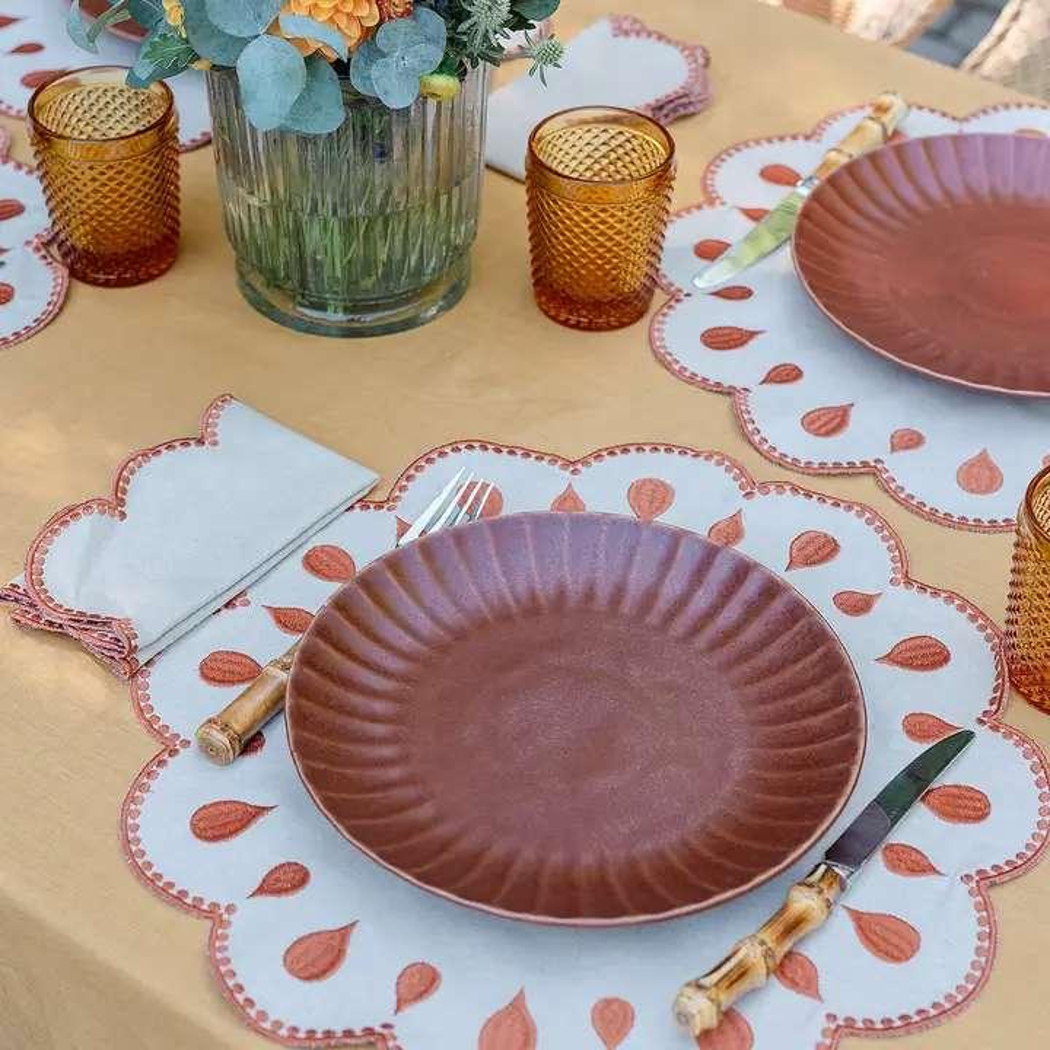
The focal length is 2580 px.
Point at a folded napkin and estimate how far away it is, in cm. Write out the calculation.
Pixel: (600, 82)
Edge pixels: (489, 126), (705, 50)
Span in pixels = √((705 − 489)² + (126 − 50)²) = 229 px
True span ≈ 14.3 cm
Distance = focal length × true span / span in pixels = 2580 × 14.3 / 229 = 161.1 cm
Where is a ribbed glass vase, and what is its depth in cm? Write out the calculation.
Pixel: (353, 210)
Edge pixels: (225, 222), (479, 196)
Span in pixels = √((479 − 225)² + (222 − 196)²) = 255 px
True span ≈ 13.6 cm
Distance = focal length × true span / span in pixels = 2580 × 13.6 / 255 = 137.6 cm
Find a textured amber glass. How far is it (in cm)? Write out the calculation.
Pixel: (597, 213)
Edge pixels: (591, 327), (605, 108)
Span in pixels = √((605 − 591)² + (327 − 108)²) = 219 px
True span ≈ 12.0 cm
Distance = focal length × true span / span in pixels = 2580 × 12.0 / 219 = 141.4 cm
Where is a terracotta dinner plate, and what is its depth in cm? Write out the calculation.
Pixel: (576, 719)
Edge pixels: (288, 697), (861, 737)
Span in pixels = √((861 − 288)² + (737 − 697)²) = 574 px
True span ≈ 26.1 cm
Distance = focal length × true span / span in pixels = 2580 × 26.1 / 574 = 117.3 cm
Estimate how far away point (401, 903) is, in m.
1.116
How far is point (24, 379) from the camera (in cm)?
137.6
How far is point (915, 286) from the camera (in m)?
1.425
